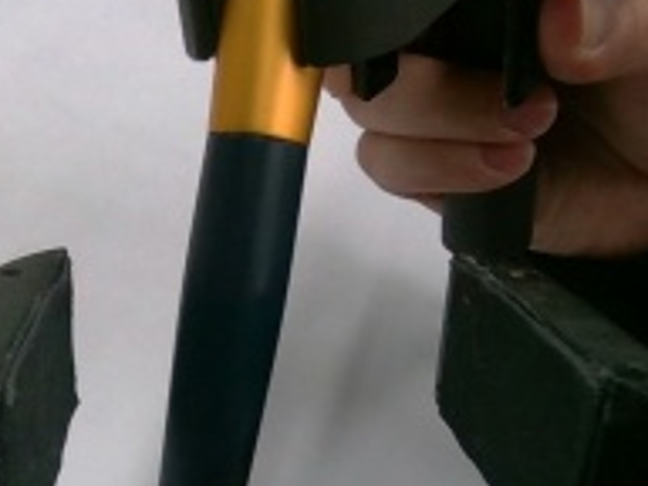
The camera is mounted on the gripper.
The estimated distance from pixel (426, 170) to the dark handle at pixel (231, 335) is 11.8 centimetres.
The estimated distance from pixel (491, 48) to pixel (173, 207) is 16.4 centimetres.
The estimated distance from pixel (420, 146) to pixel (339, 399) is 11.8 centimetres.
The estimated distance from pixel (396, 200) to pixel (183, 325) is 33.5 centimetres.
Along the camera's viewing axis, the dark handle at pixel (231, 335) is 8.7 centimetres out.
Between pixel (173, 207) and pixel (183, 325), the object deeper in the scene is pixel (173, 207).
